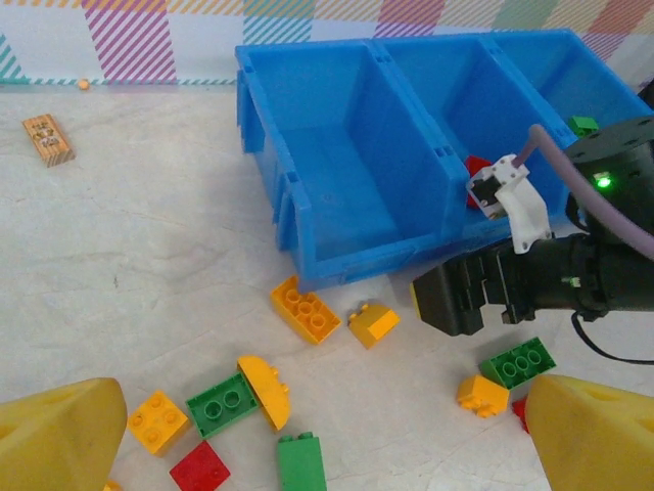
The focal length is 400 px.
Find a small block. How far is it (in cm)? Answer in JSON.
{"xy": [46, 135], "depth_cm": 41.8}
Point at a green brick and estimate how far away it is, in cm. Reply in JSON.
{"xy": [516, 365], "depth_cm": 37.2}
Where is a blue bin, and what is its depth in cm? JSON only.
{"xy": [362, 128], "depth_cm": 47.6}
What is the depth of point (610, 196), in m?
0.230
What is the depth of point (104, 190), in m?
0.413
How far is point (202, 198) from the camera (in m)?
0.429
